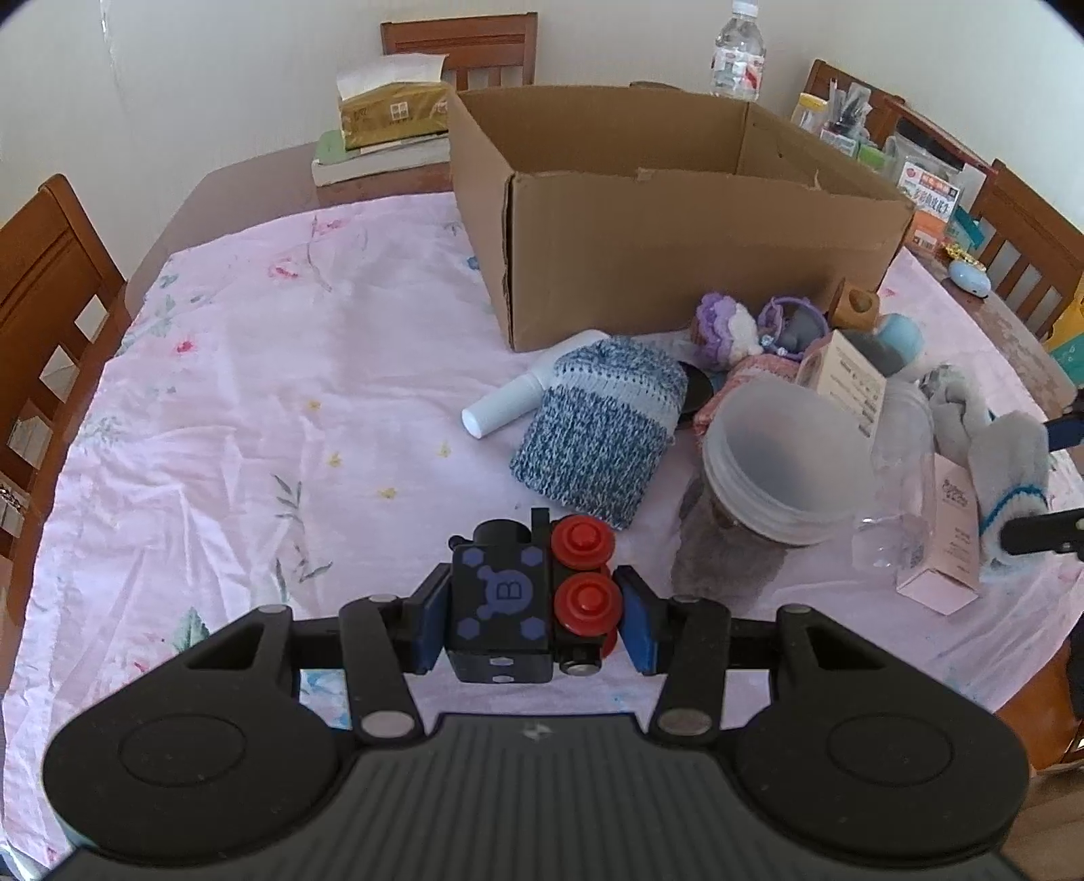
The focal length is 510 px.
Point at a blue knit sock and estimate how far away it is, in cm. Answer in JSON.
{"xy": [597, 433], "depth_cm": 19.9}
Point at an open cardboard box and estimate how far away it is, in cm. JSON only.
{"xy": [651, 223], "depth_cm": 22.7}
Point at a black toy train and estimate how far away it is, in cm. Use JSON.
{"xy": [529, 604], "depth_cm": 12.4}
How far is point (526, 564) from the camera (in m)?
0.129
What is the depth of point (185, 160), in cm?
95.9
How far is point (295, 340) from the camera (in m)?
0.283
